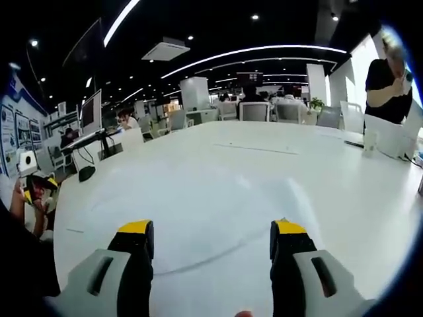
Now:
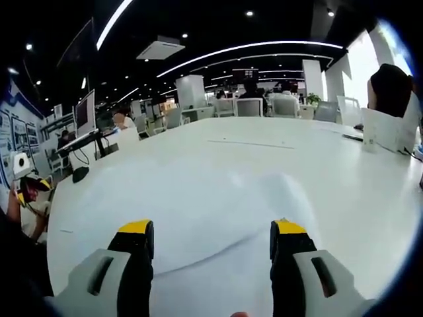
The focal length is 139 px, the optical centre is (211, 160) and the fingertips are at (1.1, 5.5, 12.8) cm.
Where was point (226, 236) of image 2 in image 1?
[229, 238]
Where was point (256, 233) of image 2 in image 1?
[260, 235]
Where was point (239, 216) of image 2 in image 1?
[244, 219]
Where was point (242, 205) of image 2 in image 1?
[248, 208]
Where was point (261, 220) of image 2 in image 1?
[265, 223]
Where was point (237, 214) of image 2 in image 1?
[243, 216]
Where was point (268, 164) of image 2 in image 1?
[273, 169]
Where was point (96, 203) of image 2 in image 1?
[102, 203]
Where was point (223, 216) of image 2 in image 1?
[229, 218]
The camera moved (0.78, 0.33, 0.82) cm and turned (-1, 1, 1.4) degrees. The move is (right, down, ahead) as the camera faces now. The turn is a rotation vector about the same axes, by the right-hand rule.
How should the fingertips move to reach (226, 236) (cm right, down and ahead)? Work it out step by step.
In image 1: (229, 238)
Lens distortion: too large to triangulate
Depth by eye ~ 13.6 cm
Right of the camera ~ 1.6 cm
Down from the camera ~ 8.5 cm
Offset = (right, down, depth) - fingertips = (1.6, 8.5, 13.6) - (1.1, 5.5, 12.8) = (0.5, 3.0, 0.8) cm
Between the fingers? no
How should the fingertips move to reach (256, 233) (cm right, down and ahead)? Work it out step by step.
In image 1: (260, 235)
Lens distortion: too large to triangulate
Depth by eye ~ 13.3 cm
Right of the camera ~ 5.0 cm
Down from the camera ~ 8.2 cm
Offset = (right, down, depth) - fingertips = (5.0, 8.2, 13.3) - (1.1, 5.5, 12.8) = (3.9, 2.7, 0.5) cm
Between the fingers? no
